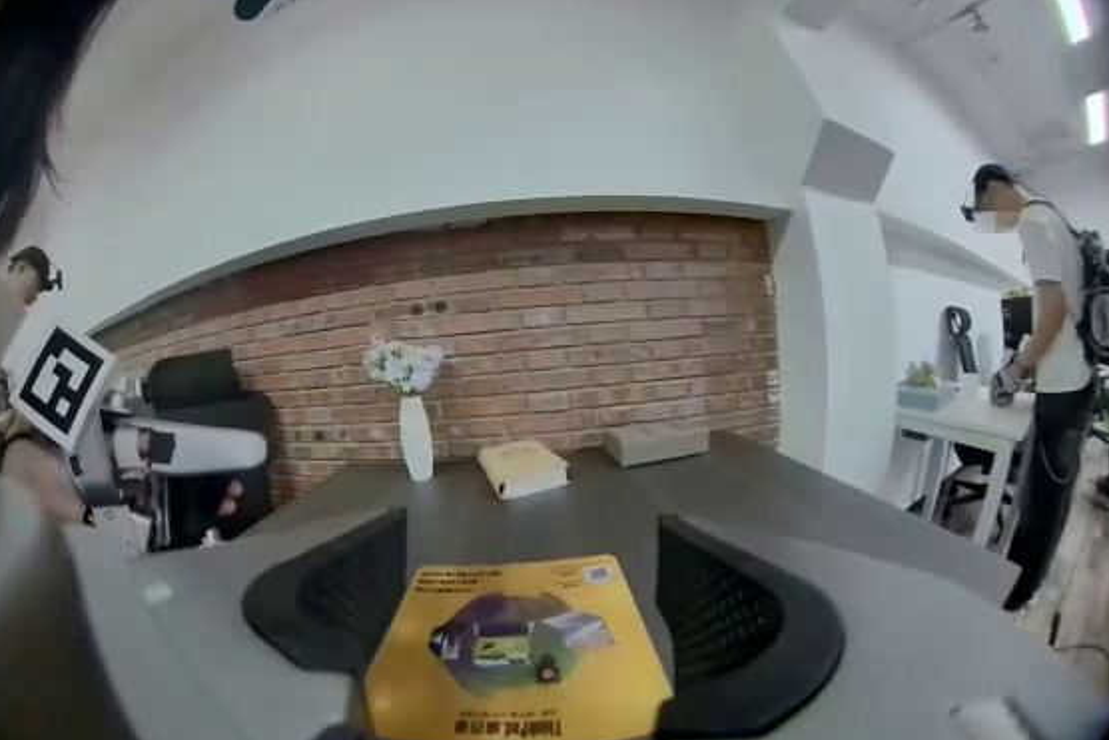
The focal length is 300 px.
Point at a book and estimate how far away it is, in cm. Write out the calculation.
Location: (521, 467)
Edge pixels: (487, 474), (564, 462)
Size in pixels = √((564 - 487)² + (474 - 462)²) = 78 px
Real size ≈ 17.1 cm
Distance from the camera = focal length × real size / size in pixels = 300 × 17.1 / 78 = 65.8 cm
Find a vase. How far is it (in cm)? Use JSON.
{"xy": [413, 427], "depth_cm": 69.3}
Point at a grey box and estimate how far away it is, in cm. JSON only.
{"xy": [649, 441], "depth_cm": 66.6}
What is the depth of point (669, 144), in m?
0.634
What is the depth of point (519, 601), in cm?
31.1
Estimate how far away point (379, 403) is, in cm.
83.3
